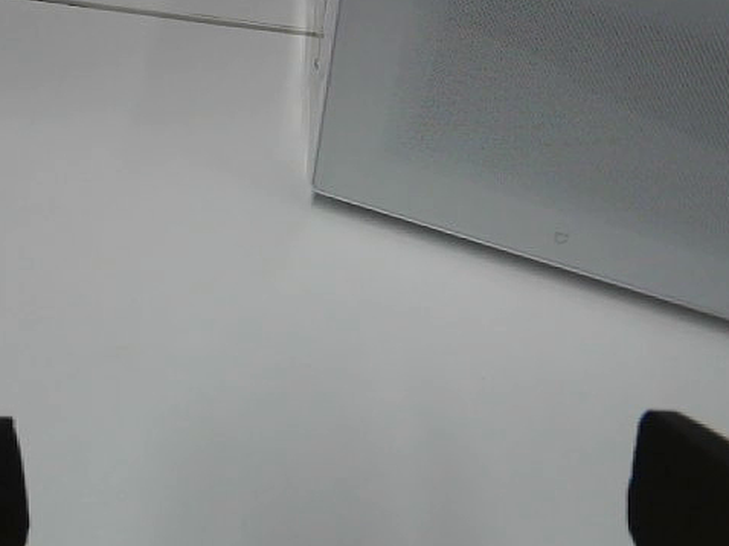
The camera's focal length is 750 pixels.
The camera is separated from point 676,145 by 42 centimetres.
Along the camera's viewing axis, point 336,278 is 48 centimetres out.
The Euclidean distance from point 411,432 to point 73,542 measures 18 centimetres.
From the lens, point 195,148 is about 55 centimetres away.
Taking depth into account, point 676,145 and point 587,32 are 8 centimetres apart.
From the viewpoint of this photo, point 165,98 is 59 centimetres away.
Point 195,148 lies at a distance from point 336,278 of about 16 centimetres.
